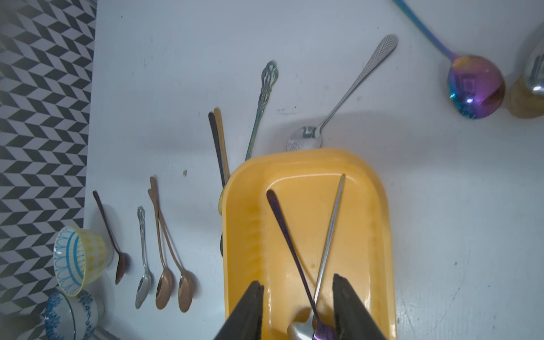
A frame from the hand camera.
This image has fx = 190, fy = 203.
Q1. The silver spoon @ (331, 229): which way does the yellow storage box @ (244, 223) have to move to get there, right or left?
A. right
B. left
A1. A. right

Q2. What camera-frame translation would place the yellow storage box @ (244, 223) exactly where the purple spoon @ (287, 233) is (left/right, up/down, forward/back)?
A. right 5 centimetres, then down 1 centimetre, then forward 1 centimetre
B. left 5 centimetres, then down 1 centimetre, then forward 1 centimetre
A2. A. right 5 centimetres, then down 1 centimetre, then forward 1 centimetre

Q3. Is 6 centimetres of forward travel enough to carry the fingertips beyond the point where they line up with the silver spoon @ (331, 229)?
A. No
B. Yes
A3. A. No

